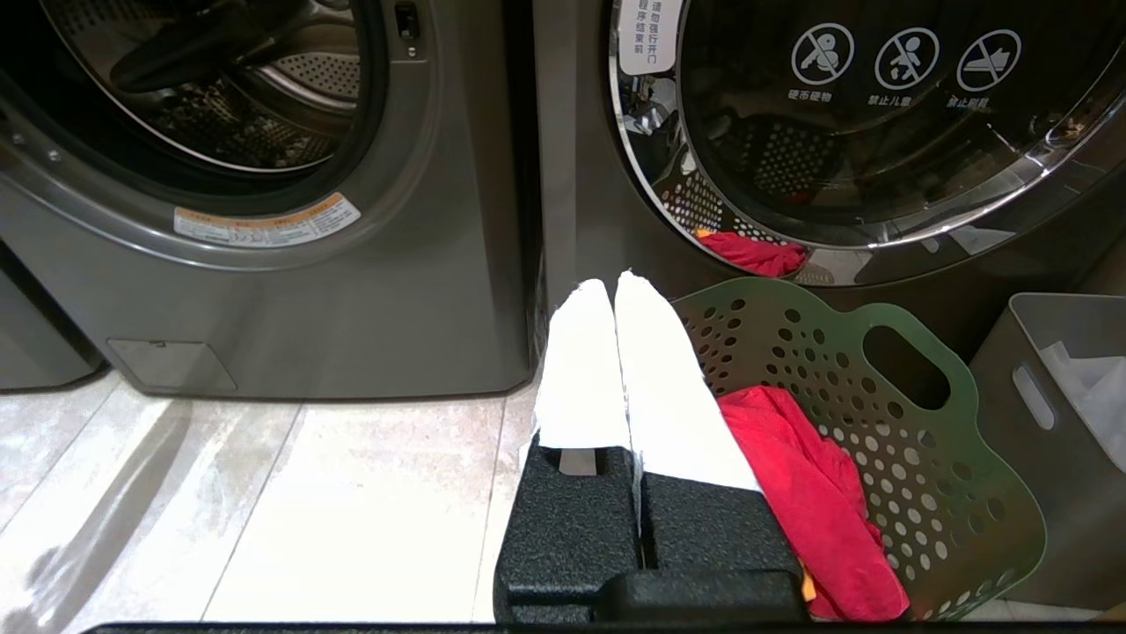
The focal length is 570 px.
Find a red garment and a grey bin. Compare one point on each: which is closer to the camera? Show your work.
Red garment: pixel (764, 258), depth ≈ 66.4 cm
Grey bin: pixel (1061, 459), depth ≈ 57.7 cm
Comparison: 57.7 < 66.4
Closer: grey bin
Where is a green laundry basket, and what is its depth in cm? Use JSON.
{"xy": [955, 516], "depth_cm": 55.6}
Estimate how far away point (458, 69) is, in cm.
56.6
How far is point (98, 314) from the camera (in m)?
0.771
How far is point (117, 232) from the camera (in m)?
0.680
